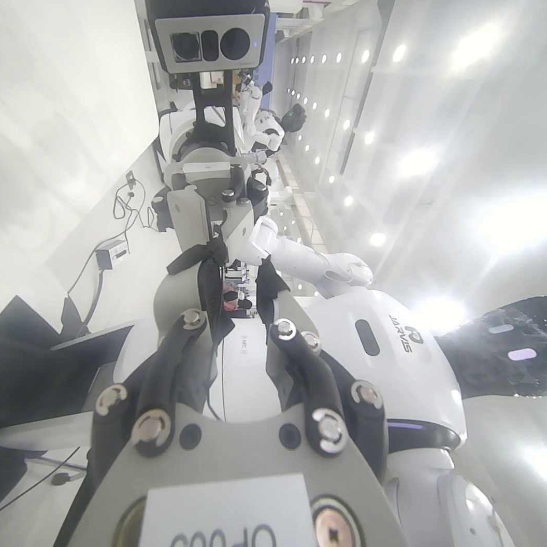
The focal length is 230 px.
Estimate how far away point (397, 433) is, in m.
0.353
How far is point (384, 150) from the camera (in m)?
4.512
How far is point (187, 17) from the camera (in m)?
0.124
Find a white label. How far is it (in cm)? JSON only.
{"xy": [264, 512], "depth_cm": 4.8}
